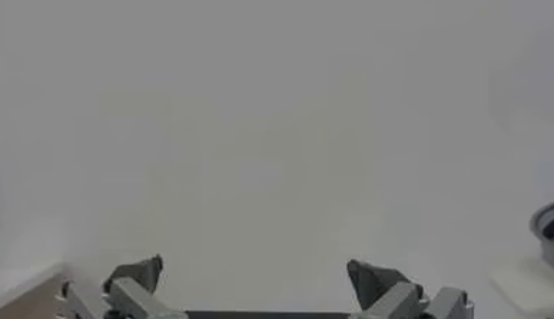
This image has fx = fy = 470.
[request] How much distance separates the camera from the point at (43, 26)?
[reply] The point at (43, 26) lies at roughly 28.4 inches from the camera.
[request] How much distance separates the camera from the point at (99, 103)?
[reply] The point at (99, 103) lies at roughly 28.4 inches from the camera.
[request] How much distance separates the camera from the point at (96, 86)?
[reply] The point at (96, 86) lies at roughly 28.3 inches from the camera.
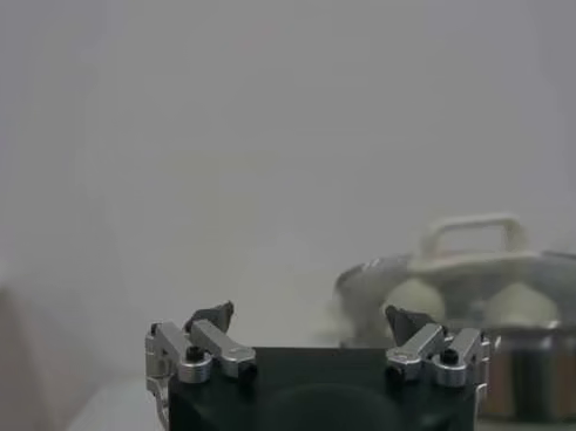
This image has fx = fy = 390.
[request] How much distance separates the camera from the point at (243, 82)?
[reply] The point at (243, 82) lies at roughly 27.6 inches from the camera.
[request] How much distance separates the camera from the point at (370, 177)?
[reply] The point at (370, 177) lies at roughly 29.1 inches from the camera.
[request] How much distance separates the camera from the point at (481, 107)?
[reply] The point at (481, 107) lies at roughly 29.0 inches from the camera.
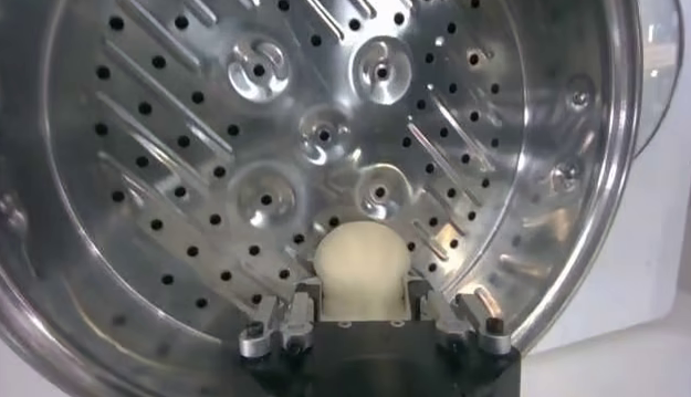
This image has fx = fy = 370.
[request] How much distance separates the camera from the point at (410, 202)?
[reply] The point at (410, 202) lies at roughly 9.5 inches from the camera.
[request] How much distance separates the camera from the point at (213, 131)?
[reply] The point at (213, 131) lies at roughly 8.0 inches from the camera.
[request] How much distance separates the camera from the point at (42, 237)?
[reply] The point at (42, 237) lies at roughly 6.2 inches from the camera.
